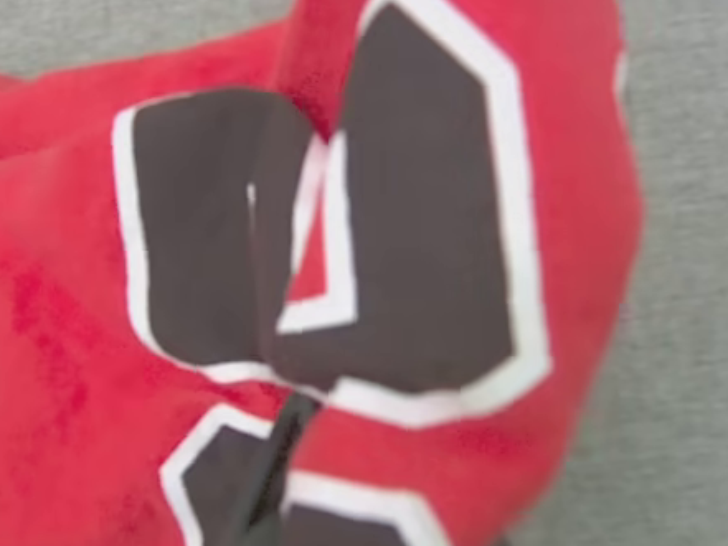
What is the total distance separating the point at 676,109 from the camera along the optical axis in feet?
0.622

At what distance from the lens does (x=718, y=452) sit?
16.9cm

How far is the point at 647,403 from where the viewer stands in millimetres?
172

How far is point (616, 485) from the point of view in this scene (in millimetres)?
169

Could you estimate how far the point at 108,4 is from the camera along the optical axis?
0.210 meters

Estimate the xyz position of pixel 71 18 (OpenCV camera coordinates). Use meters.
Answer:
(-0.074, -0.064, 0.210)

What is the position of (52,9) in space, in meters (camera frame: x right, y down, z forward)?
(-0.079, -0.067, 0.211)

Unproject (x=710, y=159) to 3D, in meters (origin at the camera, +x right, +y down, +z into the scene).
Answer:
(0.078, -0.025, 0.186)

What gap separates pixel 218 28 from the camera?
204mm

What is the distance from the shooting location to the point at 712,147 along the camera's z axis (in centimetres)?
18.6

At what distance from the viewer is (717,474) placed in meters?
0.168

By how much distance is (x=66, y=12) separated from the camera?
8.28 inches
